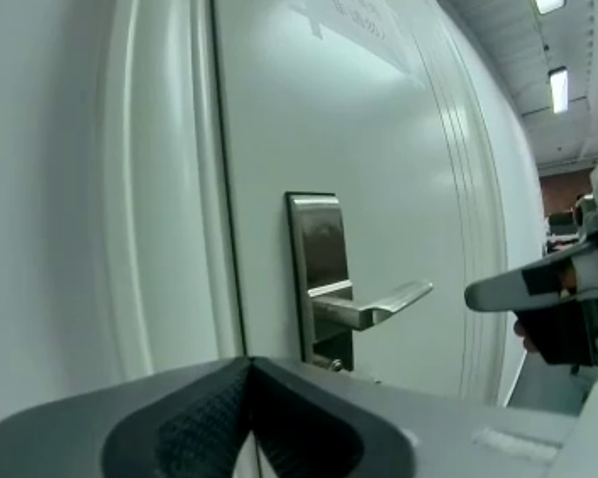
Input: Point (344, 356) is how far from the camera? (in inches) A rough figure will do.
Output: 11 inches
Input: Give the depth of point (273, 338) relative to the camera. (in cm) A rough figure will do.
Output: 24 centimetres
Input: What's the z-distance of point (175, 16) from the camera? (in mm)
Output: 183 millimetres
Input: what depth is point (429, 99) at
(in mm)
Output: 535 millimetres
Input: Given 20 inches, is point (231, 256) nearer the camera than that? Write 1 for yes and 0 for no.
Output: 1
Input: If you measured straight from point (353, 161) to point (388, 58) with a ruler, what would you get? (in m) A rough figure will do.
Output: 0.30 metres
